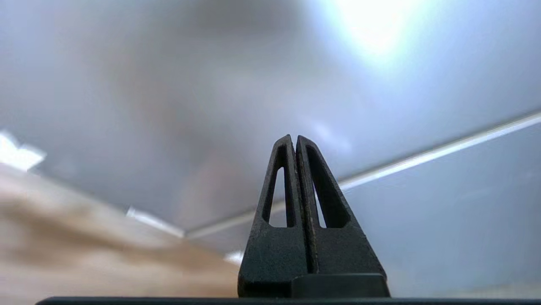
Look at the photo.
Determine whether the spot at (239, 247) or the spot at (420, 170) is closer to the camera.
The spot at (420, 170) is closer.

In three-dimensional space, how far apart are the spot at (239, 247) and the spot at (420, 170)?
Roughly 317mm in a straight line.

